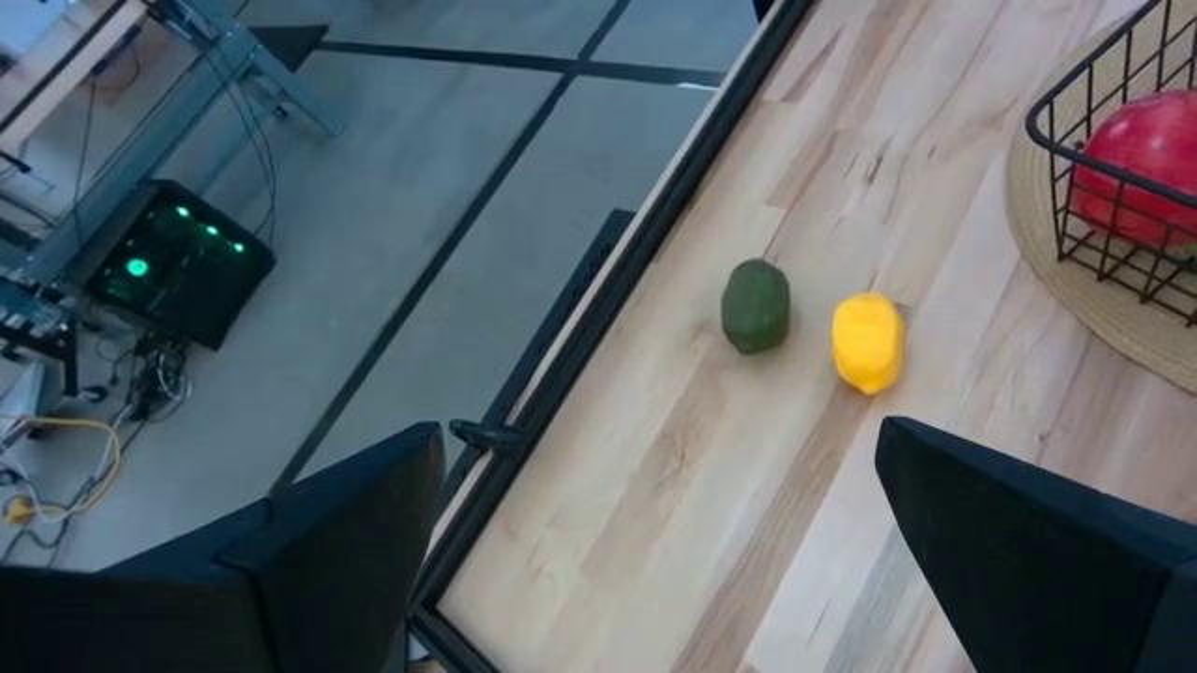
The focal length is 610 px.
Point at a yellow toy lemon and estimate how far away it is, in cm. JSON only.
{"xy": [866, 324], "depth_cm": 40.1}
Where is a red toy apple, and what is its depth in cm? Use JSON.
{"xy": [1145, 141], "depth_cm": 34.0}
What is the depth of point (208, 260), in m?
2.433
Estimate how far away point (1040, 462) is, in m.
0.361
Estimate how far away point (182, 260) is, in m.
2.375
